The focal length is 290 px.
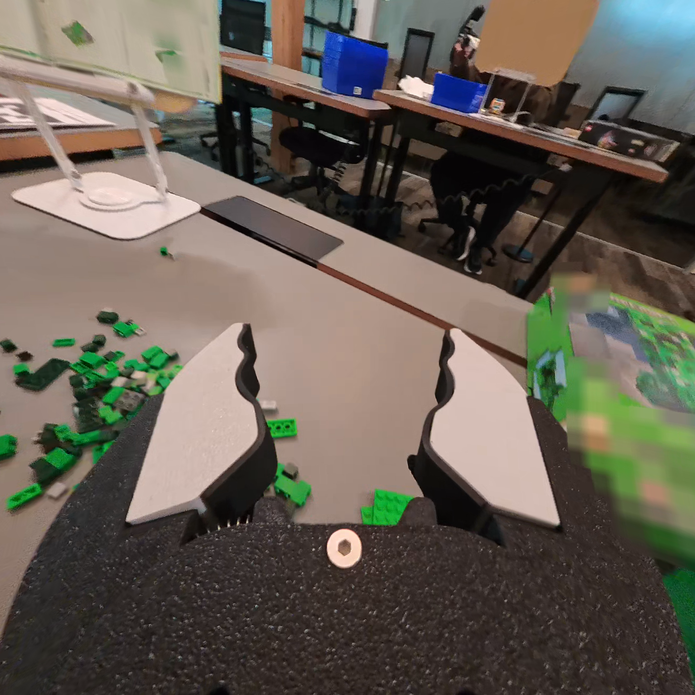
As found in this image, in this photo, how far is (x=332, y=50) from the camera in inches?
60.11

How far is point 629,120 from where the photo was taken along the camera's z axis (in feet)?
7.946

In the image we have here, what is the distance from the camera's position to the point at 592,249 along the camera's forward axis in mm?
2783

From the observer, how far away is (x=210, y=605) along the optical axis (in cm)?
4.3

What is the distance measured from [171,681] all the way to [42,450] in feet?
0.922

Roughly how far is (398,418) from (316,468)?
96 mm

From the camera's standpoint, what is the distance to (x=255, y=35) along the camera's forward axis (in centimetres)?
244.9

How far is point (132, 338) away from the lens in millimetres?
307

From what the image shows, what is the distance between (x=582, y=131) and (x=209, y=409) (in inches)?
76.74

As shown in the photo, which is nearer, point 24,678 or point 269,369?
point 24,678

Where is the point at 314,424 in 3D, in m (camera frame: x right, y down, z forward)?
(-0.032, 0.073, 0.275)

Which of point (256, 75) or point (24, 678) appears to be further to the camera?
point (256, 75)

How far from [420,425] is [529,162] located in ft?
4.679

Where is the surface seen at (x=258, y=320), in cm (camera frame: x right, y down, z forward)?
(-10.9, -3.3, 35.7)

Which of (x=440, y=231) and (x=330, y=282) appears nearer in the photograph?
(x=330, y=282)

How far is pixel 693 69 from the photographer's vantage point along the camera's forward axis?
217.8cm

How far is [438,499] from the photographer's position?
71 millimetres
